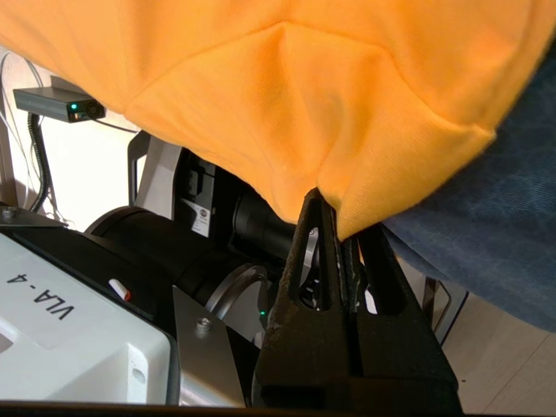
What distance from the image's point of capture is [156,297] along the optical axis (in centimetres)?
28.5

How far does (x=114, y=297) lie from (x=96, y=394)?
0.067 m

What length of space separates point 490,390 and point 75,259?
0.802 metres

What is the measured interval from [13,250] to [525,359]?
806mm

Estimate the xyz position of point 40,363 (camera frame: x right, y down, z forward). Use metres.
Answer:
(-0.140, 0.092, 0.227)

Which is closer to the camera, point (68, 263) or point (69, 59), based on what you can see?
point (69, 59)

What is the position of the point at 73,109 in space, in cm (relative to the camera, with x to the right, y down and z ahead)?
(-50.0, -24.2, 93.8)

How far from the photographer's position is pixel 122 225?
0.393 meters

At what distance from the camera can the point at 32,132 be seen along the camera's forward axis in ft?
3.835

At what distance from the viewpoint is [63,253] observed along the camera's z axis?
31.3cm

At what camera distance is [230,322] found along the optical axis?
0.345 m

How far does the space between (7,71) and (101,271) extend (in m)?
1.171

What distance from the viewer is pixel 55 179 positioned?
1.254 metres

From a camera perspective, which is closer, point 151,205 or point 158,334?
point 158,334

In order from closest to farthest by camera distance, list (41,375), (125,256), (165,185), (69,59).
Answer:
(69,59) < (41,375) < (125,256) < (165,185)

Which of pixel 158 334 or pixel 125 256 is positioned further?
pixel 125 256

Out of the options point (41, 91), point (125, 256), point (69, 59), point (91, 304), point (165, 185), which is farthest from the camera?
point (41, 91)

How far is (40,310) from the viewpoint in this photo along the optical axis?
0.260 meters

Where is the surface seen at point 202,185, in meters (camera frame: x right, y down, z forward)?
(-0.124, -0.038, 0.627)

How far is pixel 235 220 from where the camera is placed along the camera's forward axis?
63.7cm

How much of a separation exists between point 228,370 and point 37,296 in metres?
0.146

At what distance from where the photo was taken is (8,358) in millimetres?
226

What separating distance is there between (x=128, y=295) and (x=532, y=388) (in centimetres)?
77.4
